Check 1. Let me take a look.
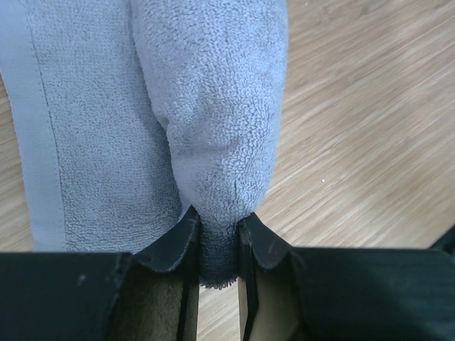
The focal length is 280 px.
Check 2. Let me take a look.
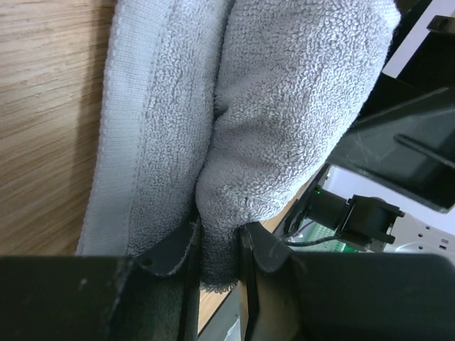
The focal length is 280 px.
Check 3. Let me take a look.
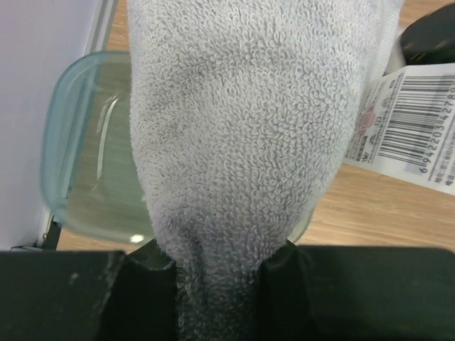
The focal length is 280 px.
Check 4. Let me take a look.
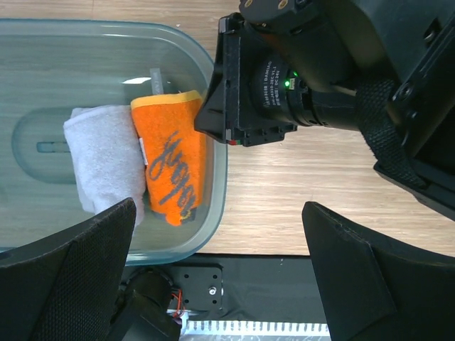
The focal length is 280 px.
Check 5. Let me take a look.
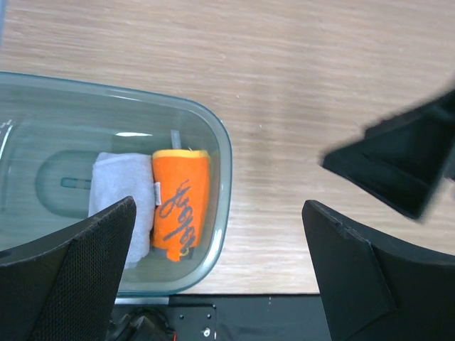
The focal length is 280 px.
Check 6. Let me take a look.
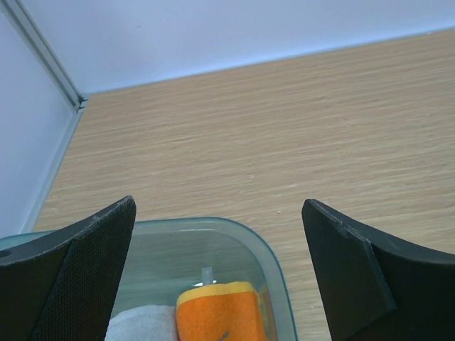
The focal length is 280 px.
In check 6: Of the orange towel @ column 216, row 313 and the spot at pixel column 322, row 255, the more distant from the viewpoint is the orange towel @ column 216, row 313.
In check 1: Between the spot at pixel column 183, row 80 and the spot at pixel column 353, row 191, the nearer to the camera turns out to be the spot at pixel column 183, row 80.
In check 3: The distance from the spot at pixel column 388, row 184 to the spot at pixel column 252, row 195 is forty-three centimetres.
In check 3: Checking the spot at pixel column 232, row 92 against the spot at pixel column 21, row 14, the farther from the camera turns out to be the spot at pixel column 21, row 14.
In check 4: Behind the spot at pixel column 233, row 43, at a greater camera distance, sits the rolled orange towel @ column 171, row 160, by eleven centimetres.
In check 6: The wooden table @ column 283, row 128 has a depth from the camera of forty-seven centimetres.
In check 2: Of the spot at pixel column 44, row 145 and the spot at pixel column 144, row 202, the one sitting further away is the spot at pixel column 144, row 202.
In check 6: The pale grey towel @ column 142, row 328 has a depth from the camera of twenty-four centimetres.
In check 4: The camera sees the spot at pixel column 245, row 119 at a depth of twenty-two centimetres.
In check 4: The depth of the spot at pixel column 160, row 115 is twenty-nine centimetres.
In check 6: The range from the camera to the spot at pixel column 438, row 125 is forty-two centimetres.
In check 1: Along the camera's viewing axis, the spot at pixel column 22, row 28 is twelve centimetres out.
